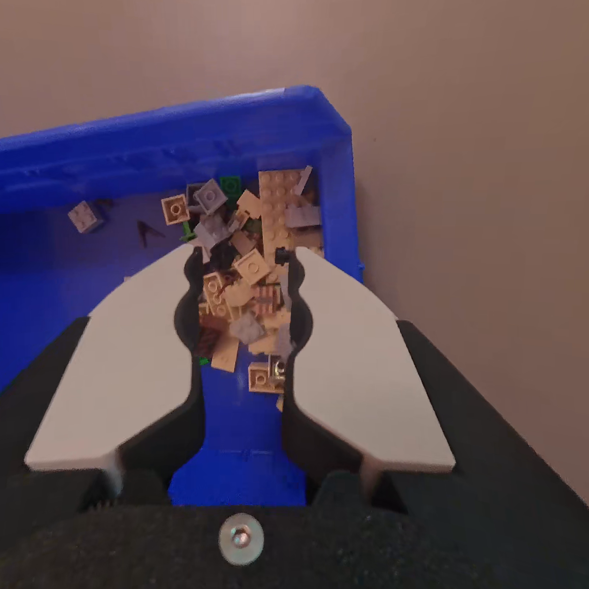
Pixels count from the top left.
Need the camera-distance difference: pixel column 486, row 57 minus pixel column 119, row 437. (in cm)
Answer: 14.6
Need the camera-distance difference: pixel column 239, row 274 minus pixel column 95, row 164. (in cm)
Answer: 6.0
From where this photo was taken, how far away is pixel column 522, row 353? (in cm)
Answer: 23.8
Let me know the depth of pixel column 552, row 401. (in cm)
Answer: 24.1
